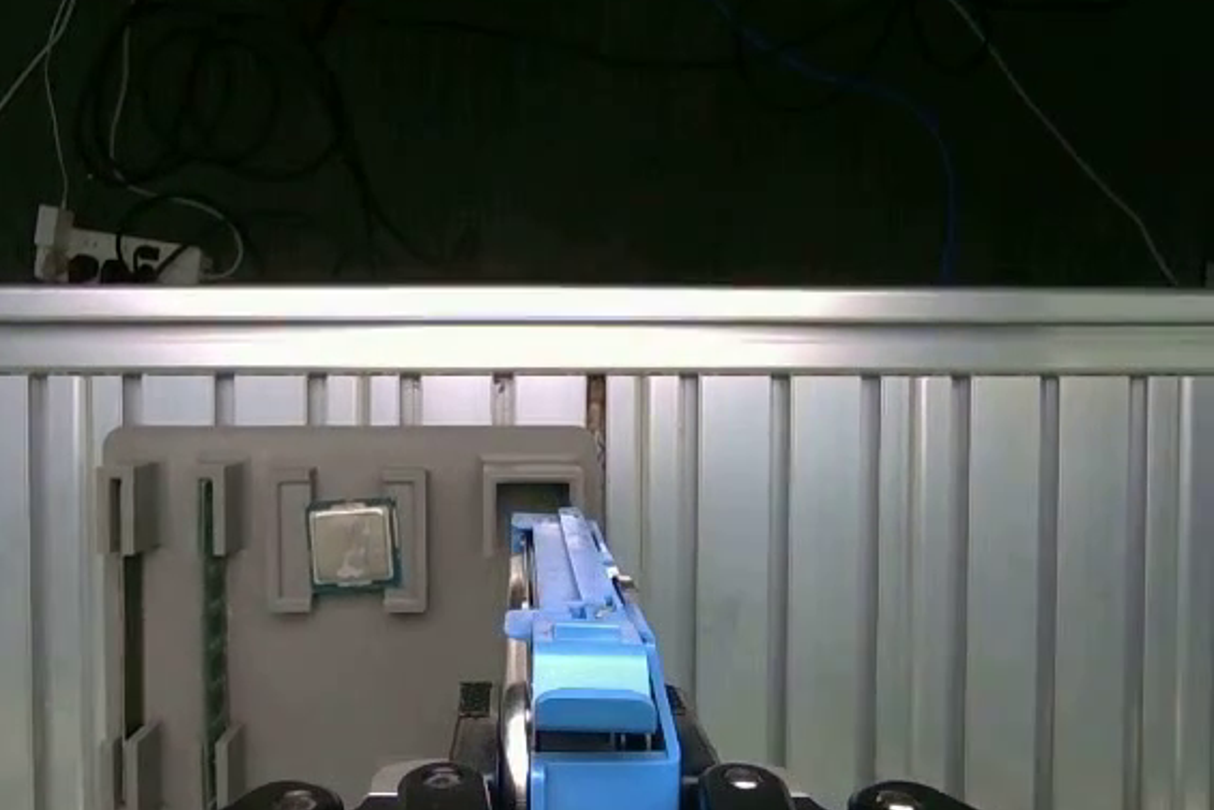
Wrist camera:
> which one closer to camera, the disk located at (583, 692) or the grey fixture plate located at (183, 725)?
Looks like the disk.
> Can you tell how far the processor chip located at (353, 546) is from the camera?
I'd say 13.5in.
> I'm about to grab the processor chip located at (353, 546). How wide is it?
1.4in, roughly.
